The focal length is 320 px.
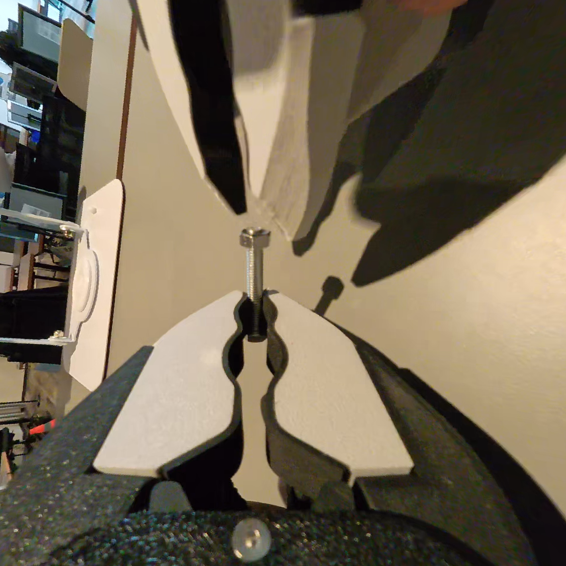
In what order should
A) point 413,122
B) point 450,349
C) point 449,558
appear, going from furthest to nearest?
1. point 413,122
2. point 450,349
3. point 449,558

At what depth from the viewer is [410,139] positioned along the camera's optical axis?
0.129 metres

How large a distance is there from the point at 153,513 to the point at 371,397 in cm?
5.5

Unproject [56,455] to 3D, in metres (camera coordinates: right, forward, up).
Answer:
(-0.047, 0.058, -0.035)

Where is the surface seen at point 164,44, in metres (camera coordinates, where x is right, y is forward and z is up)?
(-0.035, 0.100, 0.068)

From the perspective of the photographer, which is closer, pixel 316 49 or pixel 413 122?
pixel 316 49

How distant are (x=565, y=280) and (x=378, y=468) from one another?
0.072 m

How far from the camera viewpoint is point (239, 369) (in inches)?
4.08

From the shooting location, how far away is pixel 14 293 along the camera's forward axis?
2.565 m

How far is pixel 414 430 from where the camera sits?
0.235 feet

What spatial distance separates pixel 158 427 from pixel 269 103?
7.5cm

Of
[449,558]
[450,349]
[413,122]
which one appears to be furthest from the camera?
[413,122]

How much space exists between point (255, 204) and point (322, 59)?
0.119 meters

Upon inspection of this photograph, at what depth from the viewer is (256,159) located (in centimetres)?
8.6

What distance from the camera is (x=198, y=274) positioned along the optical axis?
21.1 centimetres

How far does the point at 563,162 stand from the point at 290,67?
0.080 m

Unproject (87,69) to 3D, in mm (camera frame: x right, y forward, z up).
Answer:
(-956, 1609, 1006)

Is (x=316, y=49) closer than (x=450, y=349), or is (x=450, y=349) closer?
(x=316, y=49)

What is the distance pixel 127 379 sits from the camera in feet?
0.257

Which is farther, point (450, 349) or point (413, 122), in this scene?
point (413, 122)

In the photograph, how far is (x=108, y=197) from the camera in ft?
1.144

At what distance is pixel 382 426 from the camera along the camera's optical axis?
0.072 meters

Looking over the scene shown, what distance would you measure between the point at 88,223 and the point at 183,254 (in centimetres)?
24.3
